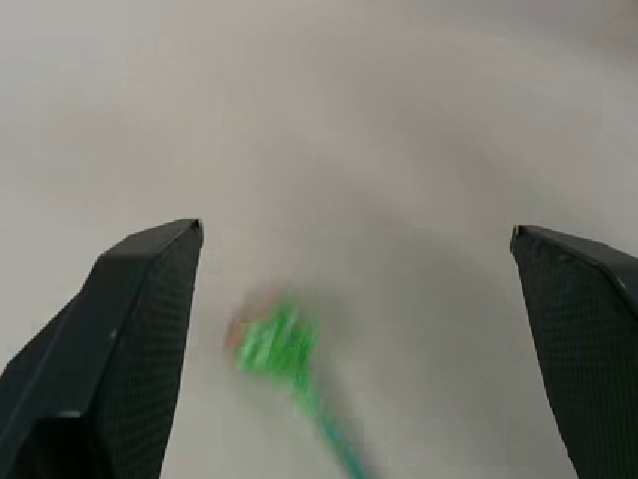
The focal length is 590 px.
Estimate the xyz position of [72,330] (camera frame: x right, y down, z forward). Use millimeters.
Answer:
(-27, 10, 66)

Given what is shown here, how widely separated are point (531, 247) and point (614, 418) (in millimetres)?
32

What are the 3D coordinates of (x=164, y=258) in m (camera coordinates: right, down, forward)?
(-0.021, 0.002, 0.081)

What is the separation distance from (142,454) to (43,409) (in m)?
0.017

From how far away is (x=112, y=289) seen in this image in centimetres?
7.1

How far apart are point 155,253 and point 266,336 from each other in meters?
0.092

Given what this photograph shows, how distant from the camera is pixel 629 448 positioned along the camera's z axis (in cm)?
6.9

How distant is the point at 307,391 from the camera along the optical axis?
6.42 inches

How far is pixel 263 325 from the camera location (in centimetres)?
16.9

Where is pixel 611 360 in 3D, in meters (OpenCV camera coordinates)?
(0.036, 0.015, 0.072)

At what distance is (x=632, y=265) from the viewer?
0.076 metres

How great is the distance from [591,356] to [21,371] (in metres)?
0.069

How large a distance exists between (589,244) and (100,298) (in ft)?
0.223

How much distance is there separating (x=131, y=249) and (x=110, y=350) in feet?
0.066

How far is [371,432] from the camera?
0.159 m

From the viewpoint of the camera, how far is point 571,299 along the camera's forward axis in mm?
83

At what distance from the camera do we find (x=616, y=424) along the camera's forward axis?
7.1cm

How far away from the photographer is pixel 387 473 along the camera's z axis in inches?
6.07
